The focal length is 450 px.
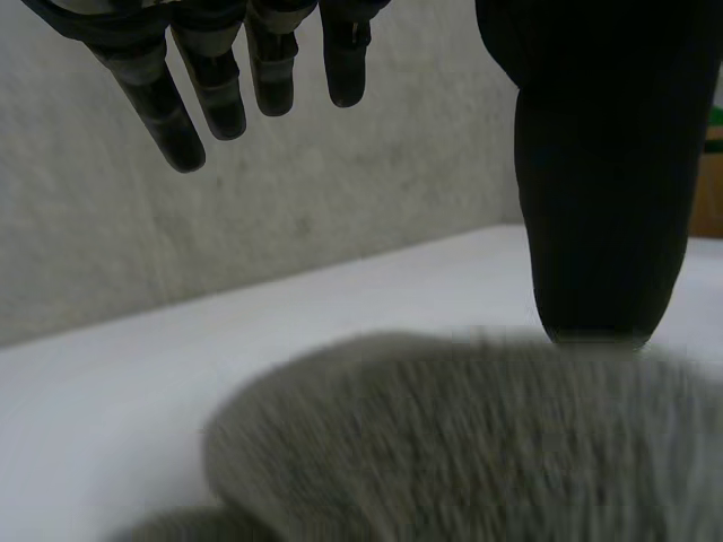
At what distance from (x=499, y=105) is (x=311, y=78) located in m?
0.396

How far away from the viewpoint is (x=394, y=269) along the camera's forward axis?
2.083 ft

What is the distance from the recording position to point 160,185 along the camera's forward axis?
55.5 centimetres

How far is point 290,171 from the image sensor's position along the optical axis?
645 millimetres

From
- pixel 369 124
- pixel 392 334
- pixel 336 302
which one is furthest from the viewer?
pixel 369 124

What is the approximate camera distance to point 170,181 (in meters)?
0.559

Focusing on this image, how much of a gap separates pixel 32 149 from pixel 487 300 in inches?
20.27

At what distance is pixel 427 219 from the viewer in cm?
79.6

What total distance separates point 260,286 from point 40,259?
0.854ft

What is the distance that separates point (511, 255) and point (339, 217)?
0.869ft

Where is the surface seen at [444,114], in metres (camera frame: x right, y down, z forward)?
(0.144, -0.281, 0.776)

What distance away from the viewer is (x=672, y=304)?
14.79 inches

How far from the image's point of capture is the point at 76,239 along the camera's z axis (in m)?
0.514

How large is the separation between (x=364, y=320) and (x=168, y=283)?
293 millimetres

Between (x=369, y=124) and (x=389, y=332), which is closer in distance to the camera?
(x=389, y=332)

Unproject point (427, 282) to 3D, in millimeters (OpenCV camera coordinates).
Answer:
(79, 10, 540)

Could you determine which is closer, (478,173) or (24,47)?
(24,47)

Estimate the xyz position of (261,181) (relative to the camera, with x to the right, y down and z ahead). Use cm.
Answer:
(-14.2, -13.2, 62.4)

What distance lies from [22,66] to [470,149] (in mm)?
665

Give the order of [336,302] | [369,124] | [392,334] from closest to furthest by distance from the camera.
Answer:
[392,334] → [336,302] → [369,124]

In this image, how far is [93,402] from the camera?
13.27 inches

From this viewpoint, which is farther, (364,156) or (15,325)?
(364,156)

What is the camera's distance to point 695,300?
0.375 metres
